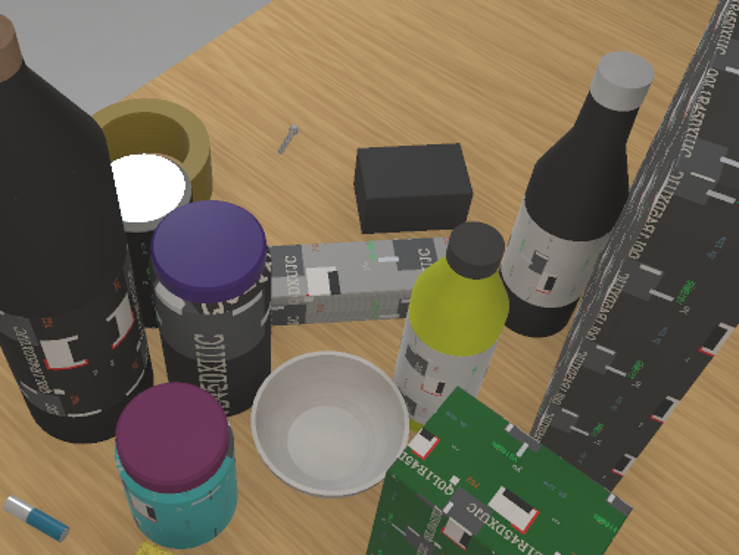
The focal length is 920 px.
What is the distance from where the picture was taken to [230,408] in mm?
610

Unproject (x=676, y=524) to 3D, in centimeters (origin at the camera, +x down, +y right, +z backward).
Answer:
(15.7, 19.4, -61.3)

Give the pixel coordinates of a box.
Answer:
(714, 190)

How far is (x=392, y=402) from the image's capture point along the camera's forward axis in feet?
2.010

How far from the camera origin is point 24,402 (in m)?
0.616

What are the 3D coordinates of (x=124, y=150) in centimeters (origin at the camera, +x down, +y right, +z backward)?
(-10.5, -20.3, -74.5)

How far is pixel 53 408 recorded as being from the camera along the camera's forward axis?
56.3cm

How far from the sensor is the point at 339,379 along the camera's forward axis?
63.0cm

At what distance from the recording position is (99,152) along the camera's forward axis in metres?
0.439

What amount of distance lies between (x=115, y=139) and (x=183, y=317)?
267 millimetres

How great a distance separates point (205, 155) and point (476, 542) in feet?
1.272

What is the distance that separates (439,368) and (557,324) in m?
0.150

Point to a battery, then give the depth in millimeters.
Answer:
(36, 518), 561 millimeters

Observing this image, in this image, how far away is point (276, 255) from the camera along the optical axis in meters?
0.661

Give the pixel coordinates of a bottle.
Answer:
(452, 321)

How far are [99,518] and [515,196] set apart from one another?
40.9 centimetres

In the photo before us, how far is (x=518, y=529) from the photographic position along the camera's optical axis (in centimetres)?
42.6
